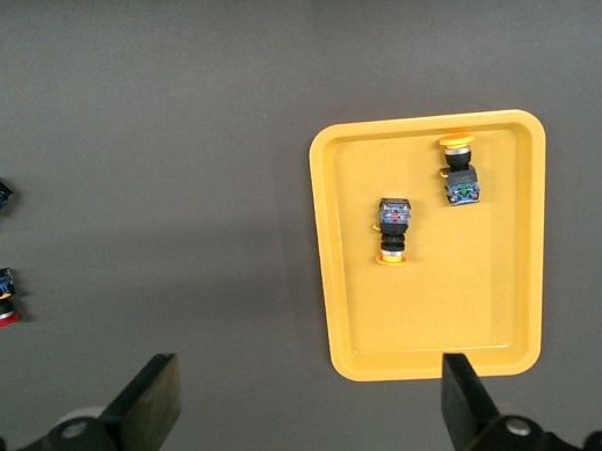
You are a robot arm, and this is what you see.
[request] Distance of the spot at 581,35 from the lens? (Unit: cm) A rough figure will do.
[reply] 47 cm.
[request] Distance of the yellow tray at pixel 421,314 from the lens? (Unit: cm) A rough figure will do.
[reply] 58 cm.
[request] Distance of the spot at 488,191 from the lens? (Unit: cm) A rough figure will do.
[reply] 53 cm.
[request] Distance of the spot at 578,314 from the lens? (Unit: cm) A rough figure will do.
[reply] 56 cm.
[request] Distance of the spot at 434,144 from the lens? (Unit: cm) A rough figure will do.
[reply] 52 cm.
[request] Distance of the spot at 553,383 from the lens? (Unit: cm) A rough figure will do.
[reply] 59 cm.
